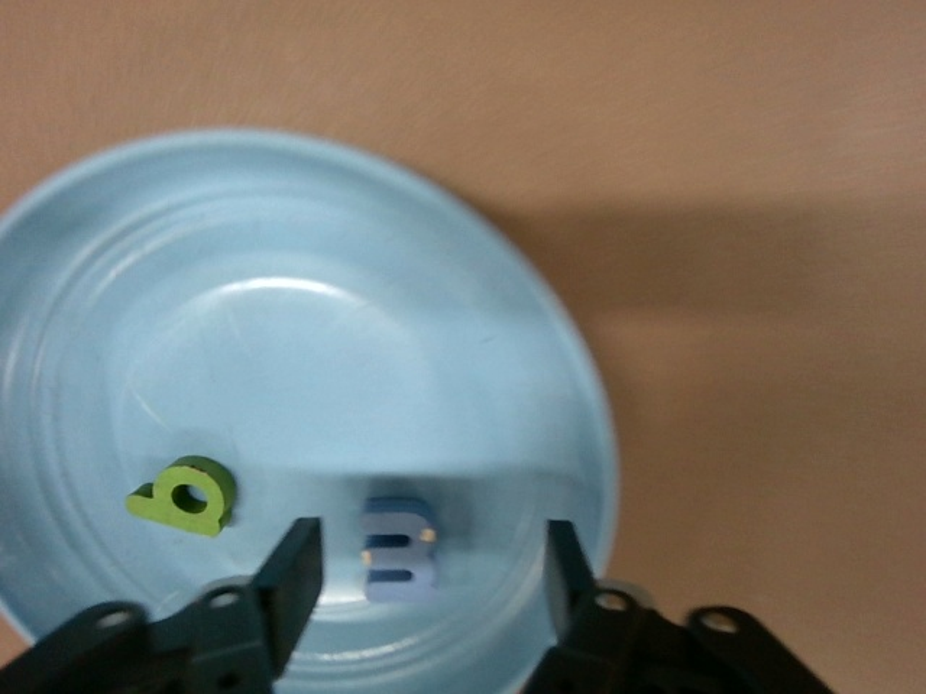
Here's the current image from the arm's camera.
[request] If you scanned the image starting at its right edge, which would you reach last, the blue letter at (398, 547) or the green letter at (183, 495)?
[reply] the green letter
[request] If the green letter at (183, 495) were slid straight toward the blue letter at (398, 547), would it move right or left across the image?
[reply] right
